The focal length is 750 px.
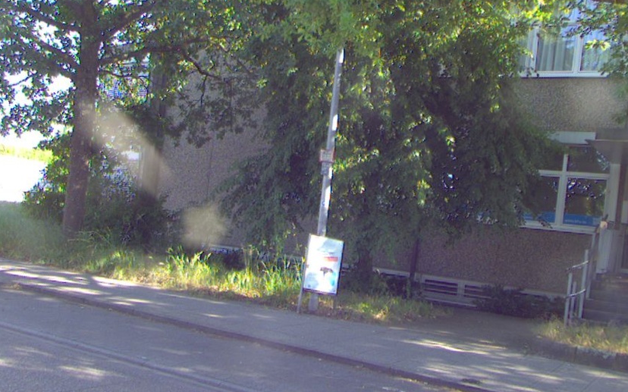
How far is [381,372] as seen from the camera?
8614mm

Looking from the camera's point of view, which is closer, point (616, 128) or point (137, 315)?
point (137, 315)

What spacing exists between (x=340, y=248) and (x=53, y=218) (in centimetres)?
1036

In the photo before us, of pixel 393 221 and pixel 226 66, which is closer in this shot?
pixel 393 221

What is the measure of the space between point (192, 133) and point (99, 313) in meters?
12.3

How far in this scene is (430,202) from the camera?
598 inches

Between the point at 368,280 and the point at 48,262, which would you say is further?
the point at 368,280

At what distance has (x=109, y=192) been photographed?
17.8 m

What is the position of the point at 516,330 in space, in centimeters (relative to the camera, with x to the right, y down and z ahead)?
(371, 238, 1374)

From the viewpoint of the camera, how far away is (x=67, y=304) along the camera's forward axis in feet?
36.0

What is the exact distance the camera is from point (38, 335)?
8571 millimetres

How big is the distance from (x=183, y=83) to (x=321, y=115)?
8.58 m

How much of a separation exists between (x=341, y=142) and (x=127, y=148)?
11.4m

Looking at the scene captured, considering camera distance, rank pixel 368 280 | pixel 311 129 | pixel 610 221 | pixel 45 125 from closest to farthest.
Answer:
pixel 311 129, pixel 368 280, pixel 610 221, pixel 45 125

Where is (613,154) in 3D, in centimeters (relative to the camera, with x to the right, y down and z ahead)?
(731, -96, 1863)

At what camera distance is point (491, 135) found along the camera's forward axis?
1480cm

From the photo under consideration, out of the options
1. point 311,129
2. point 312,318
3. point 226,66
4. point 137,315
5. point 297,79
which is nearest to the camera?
point 137,315

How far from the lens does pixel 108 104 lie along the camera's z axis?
21.7 meters

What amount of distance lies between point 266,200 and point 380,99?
2.94 meters

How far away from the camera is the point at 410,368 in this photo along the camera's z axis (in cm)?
865

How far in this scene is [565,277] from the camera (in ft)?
61.8

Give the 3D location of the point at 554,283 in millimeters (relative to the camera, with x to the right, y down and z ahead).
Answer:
(6031, 2145, 18966)

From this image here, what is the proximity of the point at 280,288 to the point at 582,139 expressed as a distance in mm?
9994
